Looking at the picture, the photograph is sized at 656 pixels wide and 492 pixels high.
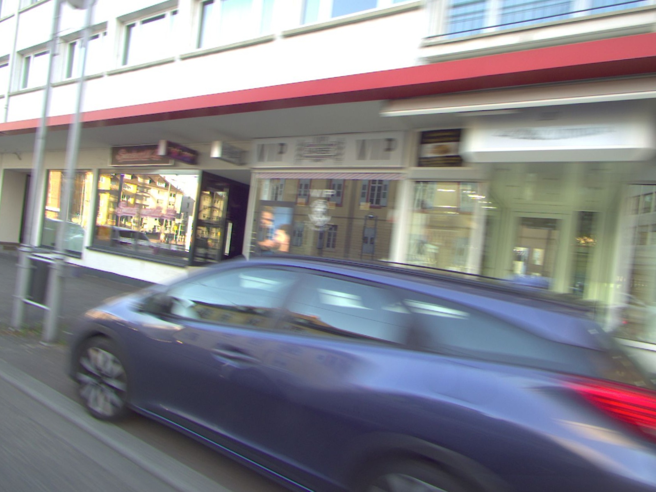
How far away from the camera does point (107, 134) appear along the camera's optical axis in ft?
30.2

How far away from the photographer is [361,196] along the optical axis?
13876 mm

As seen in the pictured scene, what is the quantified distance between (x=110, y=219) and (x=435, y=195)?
8269 mm

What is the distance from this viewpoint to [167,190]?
11811 millimetres

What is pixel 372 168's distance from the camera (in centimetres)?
669

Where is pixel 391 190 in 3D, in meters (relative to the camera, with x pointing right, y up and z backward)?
(1.89, 1.58, -12.10)

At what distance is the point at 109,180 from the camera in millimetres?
11041

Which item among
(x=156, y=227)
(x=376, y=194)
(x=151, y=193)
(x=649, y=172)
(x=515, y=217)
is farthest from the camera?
(x=376, y=194)

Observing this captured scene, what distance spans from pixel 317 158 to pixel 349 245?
714cm

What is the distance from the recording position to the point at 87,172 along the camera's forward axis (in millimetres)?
11174

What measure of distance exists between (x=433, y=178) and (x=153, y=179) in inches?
331

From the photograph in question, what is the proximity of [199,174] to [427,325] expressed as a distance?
7055mm

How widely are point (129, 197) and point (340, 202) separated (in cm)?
645

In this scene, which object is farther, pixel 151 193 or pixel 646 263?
pixel 151 193

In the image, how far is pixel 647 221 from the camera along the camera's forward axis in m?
4.91

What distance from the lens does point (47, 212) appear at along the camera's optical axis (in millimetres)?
12653

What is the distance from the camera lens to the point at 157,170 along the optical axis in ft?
32.0

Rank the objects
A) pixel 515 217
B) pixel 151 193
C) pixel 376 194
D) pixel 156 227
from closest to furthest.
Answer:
pixel 515 217
pixel 151 193
pixel 156 227
pixel 376 194

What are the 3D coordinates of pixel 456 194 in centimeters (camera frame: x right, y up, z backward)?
(217, 84, -688)

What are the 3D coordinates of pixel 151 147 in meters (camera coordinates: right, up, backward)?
(-4.17, 2.23, -9.57)

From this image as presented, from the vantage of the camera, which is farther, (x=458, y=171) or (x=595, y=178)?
(x=458, y=171)

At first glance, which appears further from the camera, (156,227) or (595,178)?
(156,227)

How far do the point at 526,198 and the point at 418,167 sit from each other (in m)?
2.22
